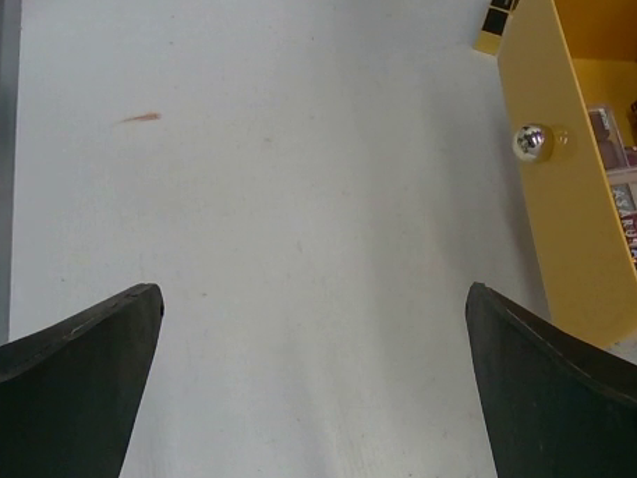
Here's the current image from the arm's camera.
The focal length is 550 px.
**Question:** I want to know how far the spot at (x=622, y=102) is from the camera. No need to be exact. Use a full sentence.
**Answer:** The spot at (x=622, y=102) is at a depth of 14 in.

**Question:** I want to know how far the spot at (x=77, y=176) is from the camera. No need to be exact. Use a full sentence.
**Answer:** The spot at (x=77, y=176) is at a depth of 17 in.

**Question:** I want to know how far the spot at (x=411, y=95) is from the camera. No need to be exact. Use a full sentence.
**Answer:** The spot at (x=411, y=95) is at a depth of 19 in.

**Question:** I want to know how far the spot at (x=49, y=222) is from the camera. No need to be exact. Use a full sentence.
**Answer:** The spot at (x=49, y=222) is at a depth of 17 in.

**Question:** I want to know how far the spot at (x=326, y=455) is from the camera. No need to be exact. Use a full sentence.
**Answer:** The spot at (x=326, y=455) is at a depth of 14 in.

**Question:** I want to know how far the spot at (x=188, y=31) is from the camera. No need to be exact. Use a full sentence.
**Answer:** The spot at (x=188, y=31) is at a depth of 20 in.

